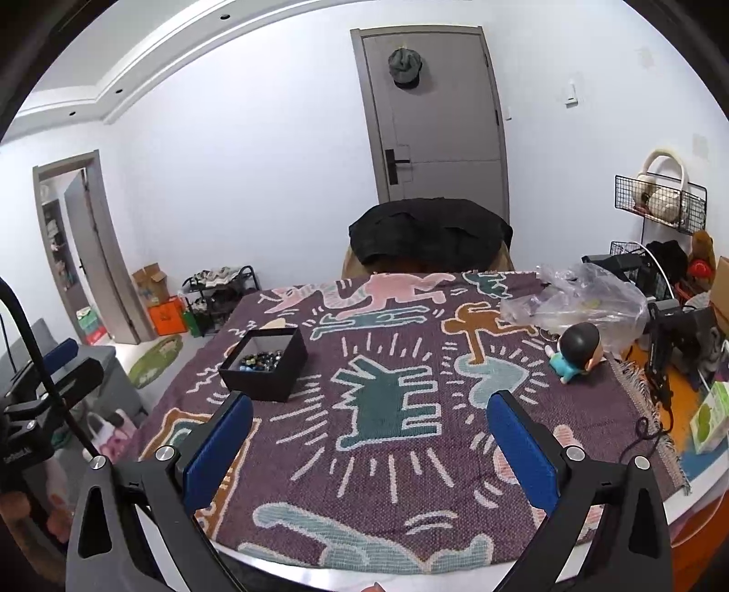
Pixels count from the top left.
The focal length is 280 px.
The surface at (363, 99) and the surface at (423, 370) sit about 68.7 in from each other.
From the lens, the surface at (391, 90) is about 53.1 in away.
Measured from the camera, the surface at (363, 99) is 55.0 in away.
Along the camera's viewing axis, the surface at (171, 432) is 13.1 in out.
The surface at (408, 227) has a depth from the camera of 32.1 in.
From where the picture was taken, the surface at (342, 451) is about 11.9 in away.
